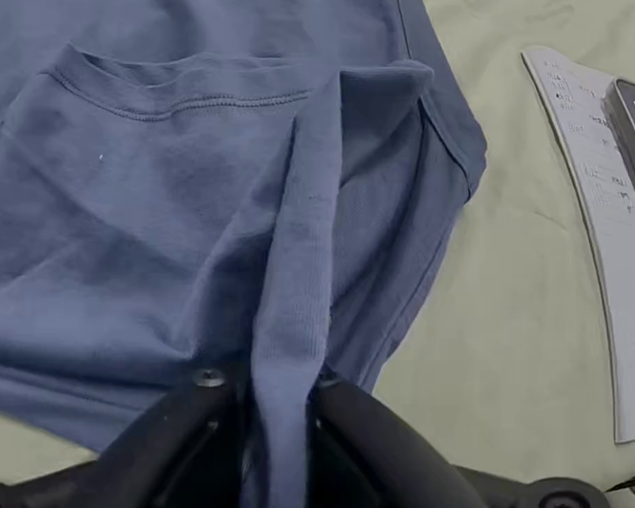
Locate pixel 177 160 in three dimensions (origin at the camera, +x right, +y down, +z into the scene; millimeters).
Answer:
(-72, -47, 189)

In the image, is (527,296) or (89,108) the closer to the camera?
(527,296)

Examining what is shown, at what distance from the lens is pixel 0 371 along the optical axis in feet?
0.49

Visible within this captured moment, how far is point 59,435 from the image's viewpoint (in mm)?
155

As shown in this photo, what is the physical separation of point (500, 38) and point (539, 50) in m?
0.03

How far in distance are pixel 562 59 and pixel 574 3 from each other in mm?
125

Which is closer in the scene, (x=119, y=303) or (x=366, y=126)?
(x=119, y=303)

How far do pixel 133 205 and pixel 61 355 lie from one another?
8.1 centimetres

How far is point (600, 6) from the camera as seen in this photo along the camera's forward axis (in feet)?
0.86

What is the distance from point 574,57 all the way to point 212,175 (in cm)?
24.6

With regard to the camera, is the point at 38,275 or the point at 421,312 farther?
the point at 38,275

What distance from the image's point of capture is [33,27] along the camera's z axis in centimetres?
16.9

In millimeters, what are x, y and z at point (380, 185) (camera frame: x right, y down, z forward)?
(32, -34, 195)

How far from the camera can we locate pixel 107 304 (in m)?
0.16

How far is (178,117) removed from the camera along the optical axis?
0.649 ft

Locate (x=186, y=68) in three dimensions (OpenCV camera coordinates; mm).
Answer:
(-79, -111, 209)

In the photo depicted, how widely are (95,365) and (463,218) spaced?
0.17 m

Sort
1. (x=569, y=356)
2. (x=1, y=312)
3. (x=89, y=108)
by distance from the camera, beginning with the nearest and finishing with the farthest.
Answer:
(x=569, y=356), (x=1, y=312), (x=89, y=108)

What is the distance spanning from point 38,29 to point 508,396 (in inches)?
11.78

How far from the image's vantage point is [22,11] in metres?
0.17

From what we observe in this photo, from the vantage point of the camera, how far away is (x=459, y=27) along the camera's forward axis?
0.20 meters

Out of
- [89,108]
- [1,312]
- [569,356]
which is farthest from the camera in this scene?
[89,108]

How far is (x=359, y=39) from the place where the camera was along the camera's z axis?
0.18 meters
